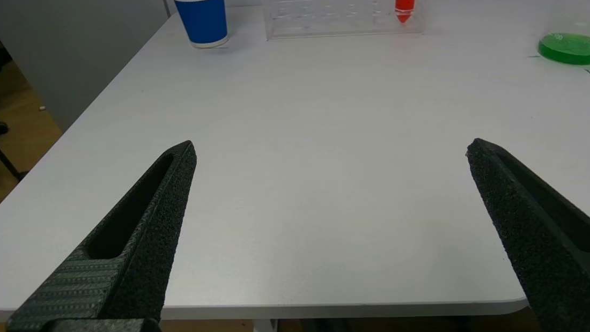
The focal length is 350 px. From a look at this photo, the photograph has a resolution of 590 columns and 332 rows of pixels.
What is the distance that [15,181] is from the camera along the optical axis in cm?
167.9

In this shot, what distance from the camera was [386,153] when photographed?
328 mm

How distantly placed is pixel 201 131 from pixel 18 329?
0.33m

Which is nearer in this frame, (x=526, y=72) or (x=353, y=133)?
(x=353, y=133)

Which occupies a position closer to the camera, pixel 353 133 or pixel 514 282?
pixel 514 282

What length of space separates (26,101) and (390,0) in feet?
8.03

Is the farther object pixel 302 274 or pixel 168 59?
pixel 168 59

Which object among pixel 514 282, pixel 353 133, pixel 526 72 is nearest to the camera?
pixel 514 282

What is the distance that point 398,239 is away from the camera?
25.7 cm

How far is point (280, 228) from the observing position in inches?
10.84

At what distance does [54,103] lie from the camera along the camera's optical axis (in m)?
0.96

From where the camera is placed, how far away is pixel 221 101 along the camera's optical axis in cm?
42.4

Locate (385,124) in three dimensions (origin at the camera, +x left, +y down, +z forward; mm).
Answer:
(-96, -44, 362)

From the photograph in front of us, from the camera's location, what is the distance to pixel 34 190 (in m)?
0.33

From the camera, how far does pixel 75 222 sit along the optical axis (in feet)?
0.98

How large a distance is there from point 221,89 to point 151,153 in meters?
0.13

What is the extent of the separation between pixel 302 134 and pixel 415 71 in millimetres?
188

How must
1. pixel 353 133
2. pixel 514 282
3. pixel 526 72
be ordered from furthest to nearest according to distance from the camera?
pixel 526 72, pixel 353 133, pixel 514 282

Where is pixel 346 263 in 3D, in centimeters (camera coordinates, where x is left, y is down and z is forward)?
(-3.7, 7.0, 24.7)

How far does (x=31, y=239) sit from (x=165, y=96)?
0.721 ft

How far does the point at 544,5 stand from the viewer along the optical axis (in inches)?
22.58

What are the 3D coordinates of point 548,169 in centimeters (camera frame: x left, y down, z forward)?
(-22.5, 0.3, 29.5)

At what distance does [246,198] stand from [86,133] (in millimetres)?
225
